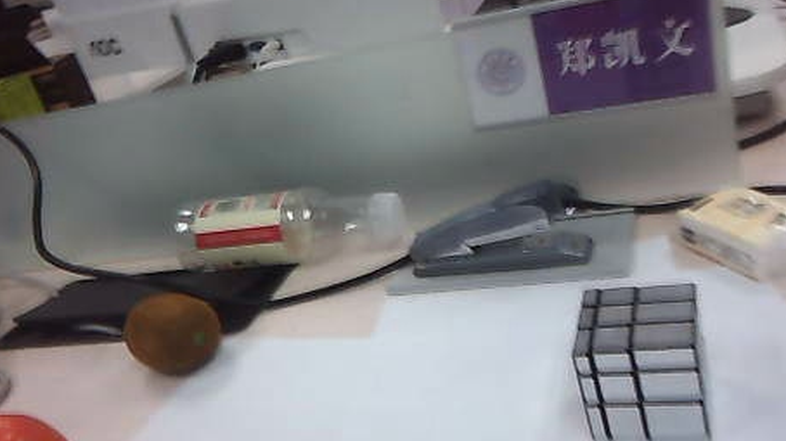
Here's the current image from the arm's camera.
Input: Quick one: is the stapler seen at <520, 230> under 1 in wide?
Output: No
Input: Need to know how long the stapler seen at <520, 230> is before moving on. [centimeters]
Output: 11.9
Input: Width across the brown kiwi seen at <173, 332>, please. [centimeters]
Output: 6.9
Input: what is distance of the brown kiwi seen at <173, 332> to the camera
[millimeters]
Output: 559
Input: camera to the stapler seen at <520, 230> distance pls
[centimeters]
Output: 56.7
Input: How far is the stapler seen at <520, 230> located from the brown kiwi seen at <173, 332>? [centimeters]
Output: 25.7
